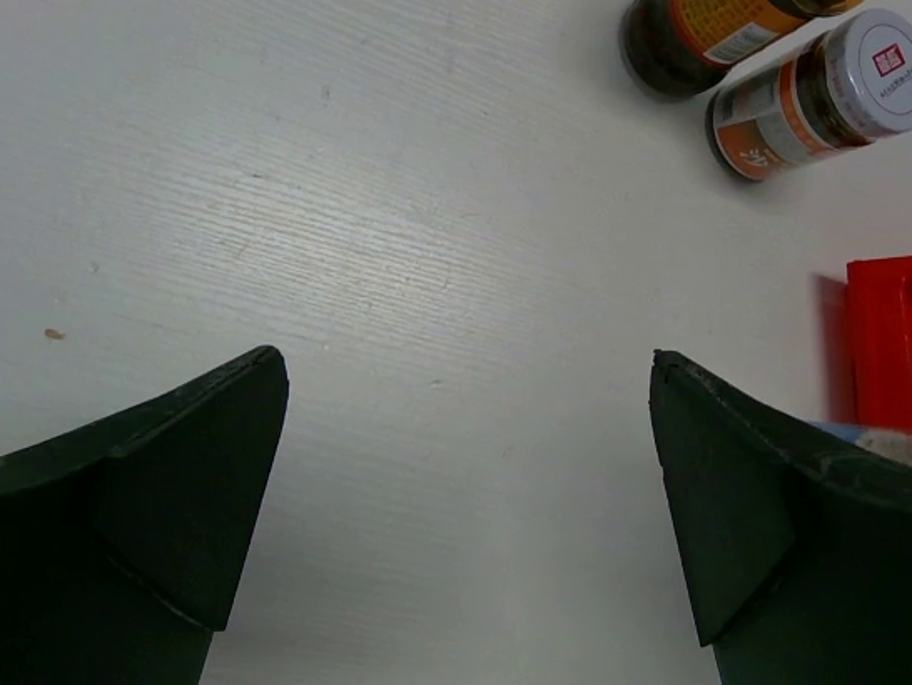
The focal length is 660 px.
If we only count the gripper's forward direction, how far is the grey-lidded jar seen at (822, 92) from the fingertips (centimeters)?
Close to 19.1 centimeters.
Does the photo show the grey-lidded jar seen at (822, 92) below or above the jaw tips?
In the photo, the grey-lidded jar seen at (822, 92) is above the jaw tips.
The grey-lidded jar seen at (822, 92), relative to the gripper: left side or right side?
Right, I think.
